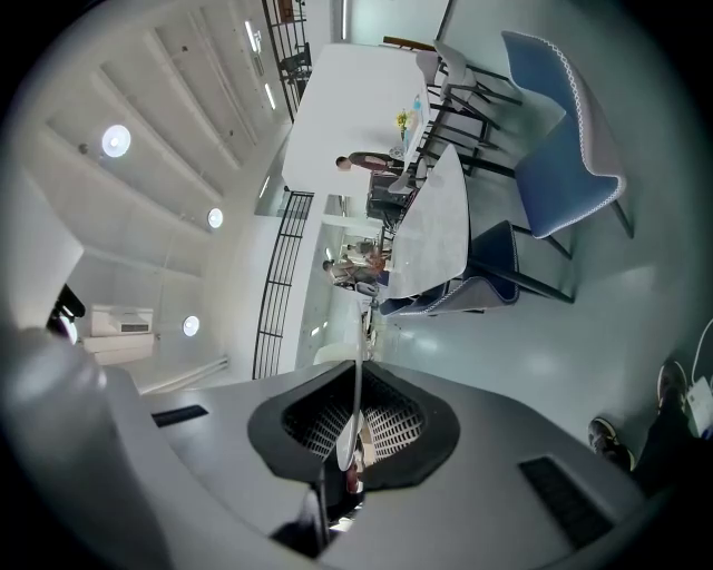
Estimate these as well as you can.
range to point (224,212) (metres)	4.71
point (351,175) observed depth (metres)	4.03
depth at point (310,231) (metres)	4.87
